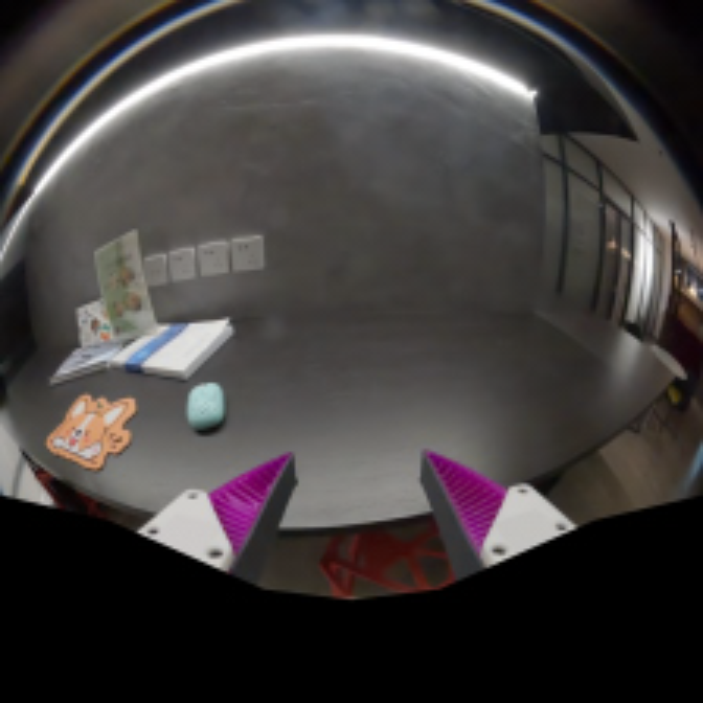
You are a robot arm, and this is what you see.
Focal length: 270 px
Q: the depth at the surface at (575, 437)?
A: Approx. 0.304 metres
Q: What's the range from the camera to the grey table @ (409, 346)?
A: Approx. 0.595 metres
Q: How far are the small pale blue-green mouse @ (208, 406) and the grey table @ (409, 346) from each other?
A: Approx. 0.421 metres
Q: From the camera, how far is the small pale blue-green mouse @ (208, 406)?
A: Approx. 0.358 metres
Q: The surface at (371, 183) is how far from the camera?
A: Approx. 0.625 metres
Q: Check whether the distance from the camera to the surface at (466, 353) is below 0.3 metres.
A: No
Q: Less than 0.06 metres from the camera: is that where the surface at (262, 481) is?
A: No
